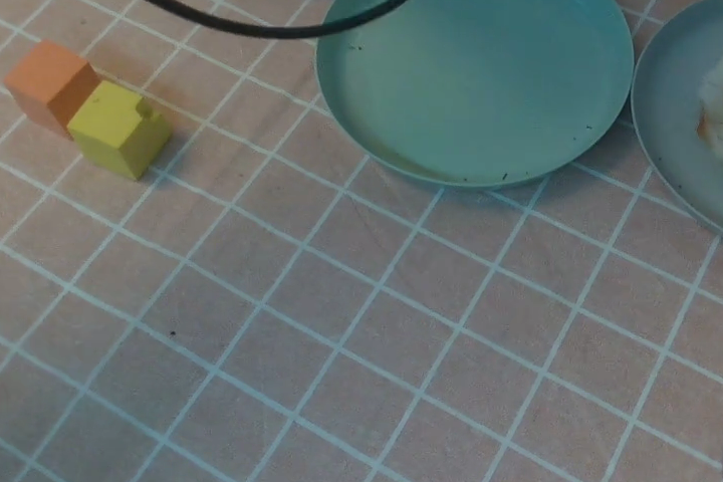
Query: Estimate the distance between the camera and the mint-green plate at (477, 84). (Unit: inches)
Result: That's 21.4 inches.
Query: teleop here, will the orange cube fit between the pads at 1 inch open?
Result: no
